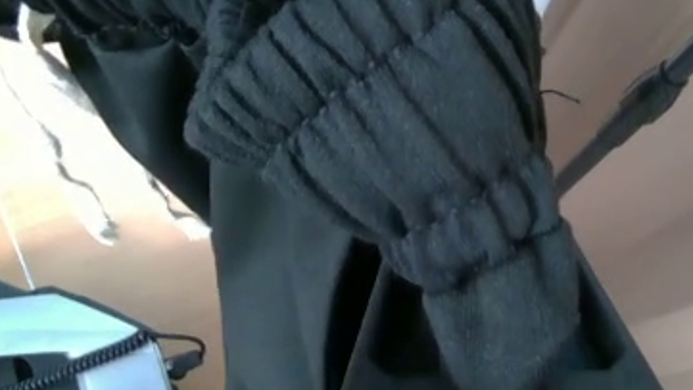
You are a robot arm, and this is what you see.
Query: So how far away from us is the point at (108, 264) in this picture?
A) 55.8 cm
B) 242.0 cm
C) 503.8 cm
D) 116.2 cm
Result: D
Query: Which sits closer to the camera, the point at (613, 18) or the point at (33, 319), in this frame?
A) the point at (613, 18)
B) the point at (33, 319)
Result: A
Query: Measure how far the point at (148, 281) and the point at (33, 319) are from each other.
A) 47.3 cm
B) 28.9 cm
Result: B
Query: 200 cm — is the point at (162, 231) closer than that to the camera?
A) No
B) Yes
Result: B
